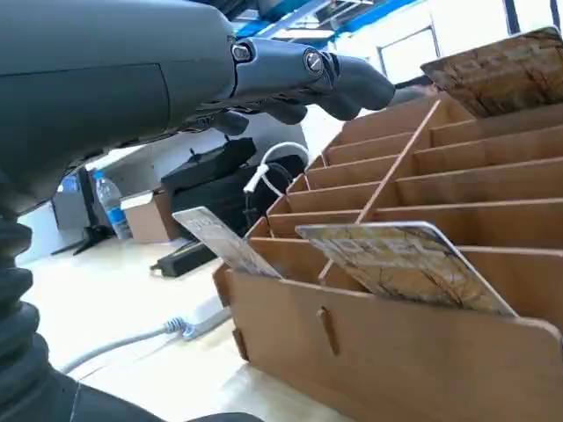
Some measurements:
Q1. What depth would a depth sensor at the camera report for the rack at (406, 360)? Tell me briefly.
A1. 0.132 m, roughly.

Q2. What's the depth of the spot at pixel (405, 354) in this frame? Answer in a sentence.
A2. The depth is 0.132 m.

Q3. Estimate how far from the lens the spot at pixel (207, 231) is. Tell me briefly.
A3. 0.197 m, roughly.

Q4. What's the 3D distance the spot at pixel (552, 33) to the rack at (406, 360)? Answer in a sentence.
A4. It's about 0.119 m.

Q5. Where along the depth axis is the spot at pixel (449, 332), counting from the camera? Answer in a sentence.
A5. It's 0.114 m away.

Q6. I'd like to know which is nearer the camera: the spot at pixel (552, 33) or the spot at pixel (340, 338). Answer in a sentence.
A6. The spot at pixel (552, 33) is nearer the lens.

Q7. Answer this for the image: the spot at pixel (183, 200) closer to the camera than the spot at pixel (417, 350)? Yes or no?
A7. No.

